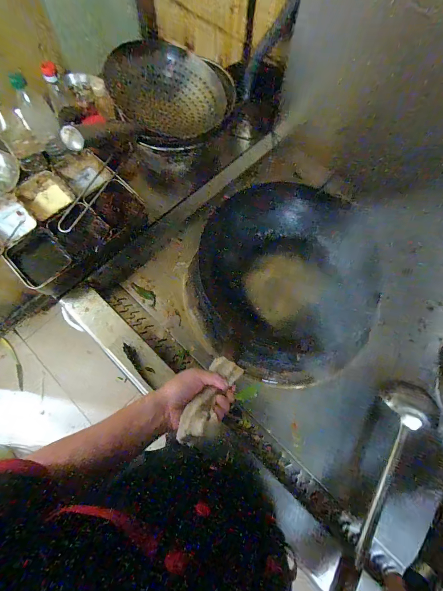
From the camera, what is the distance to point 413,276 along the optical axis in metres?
0.74

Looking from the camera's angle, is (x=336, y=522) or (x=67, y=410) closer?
(x=336, y=522)

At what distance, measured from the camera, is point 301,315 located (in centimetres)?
70.8

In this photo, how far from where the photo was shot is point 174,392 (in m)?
0.40

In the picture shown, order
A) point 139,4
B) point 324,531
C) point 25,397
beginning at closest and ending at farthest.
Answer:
1. point 324,531
2. point 139,4
3. point 25,397

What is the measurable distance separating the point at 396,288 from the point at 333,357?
9.63 inches

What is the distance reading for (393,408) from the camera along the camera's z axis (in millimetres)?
596

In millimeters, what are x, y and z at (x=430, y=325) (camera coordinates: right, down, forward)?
(522, 78, 740)

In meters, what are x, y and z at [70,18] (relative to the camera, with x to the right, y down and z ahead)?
(-0.456, -0.829, 0.911)

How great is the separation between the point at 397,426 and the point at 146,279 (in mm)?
641

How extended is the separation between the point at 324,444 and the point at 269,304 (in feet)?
1.08

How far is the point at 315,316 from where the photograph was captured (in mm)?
705

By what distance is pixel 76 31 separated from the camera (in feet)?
3.11

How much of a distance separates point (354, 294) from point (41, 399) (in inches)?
52.47

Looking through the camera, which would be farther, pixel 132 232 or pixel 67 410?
pixel 67 410

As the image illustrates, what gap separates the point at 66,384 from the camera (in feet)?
4.19

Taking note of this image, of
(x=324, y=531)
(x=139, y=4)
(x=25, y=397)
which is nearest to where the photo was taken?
(x=324, y=531)

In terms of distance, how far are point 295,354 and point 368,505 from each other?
0.31 m

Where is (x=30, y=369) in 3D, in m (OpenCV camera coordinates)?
(-0.875, 0.343, 1.269)

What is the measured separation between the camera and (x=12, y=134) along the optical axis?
70.0 centimetres

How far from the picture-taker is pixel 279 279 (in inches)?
28.10

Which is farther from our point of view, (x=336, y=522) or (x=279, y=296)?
(x=279, y=296)

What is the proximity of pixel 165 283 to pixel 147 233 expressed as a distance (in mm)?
134
